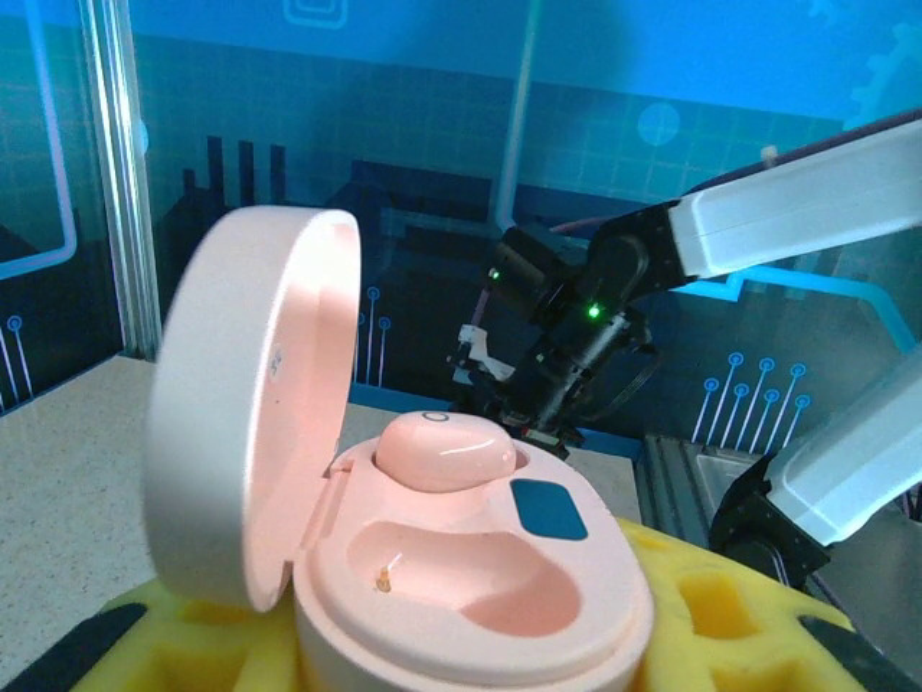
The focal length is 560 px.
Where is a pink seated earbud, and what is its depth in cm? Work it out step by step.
Location: (434, 450)
Opposite edges: (376, 452), (516, 452)
Apparent size = 516 − 376 = 140 px
Physical size ≈ 2.3 cm
Depth = focal length × physical size / apparent size = 560 × 2.3 / 140 = 9.2 cm
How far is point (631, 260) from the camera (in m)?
0.372
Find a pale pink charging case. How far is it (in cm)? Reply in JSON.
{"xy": [427, 590], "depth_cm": 7.0}
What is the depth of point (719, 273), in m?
0.360
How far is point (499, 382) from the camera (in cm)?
46.6
